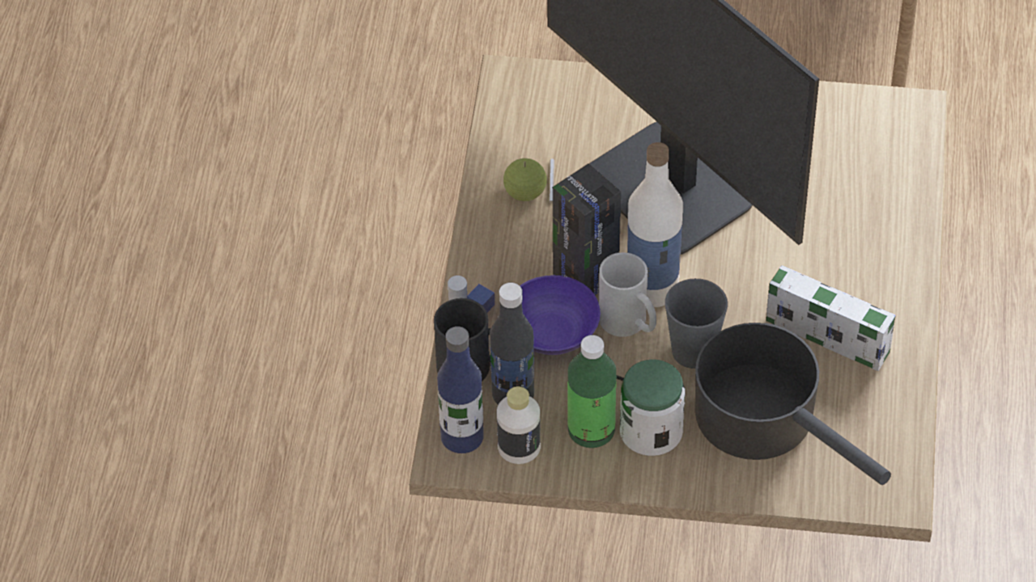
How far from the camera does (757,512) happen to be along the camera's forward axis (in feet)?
12.711

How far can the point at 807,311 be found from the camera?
4.007m

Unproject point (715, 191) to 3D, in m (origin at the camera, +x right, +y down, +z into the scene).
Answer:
(0.293, -0.148, 4.216)

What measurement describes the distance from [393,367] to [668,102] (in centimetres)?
122.0

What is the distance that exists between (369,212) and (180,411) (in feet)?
1.845

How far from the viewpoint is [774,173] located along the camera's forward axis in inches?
155.14

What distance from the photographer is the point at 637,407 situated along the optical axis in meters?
3.858

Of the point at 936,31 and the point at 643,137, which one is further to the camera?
the point at 936,31

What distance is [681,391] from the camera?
3868mm

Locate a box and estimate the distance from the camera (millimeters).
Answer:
(584,225), 3963 millimeters

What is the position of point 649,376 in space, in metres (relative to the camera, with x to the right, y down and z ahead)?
(0.179, 0.116, 3.872)

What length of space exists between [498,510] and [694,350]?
41.24 inches

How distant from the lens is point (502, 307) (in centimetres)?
383.6

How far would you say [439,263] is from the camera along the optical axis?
528.9 centimetres

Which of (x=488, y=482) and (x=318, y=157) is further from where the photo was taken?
(x=318, y=157)

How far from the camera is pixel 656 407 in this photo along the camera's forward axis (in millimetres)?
3845

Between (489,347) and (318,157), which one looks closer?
(489,347)

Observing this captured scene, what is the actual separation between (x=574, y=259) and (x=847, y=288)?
404 millimetres
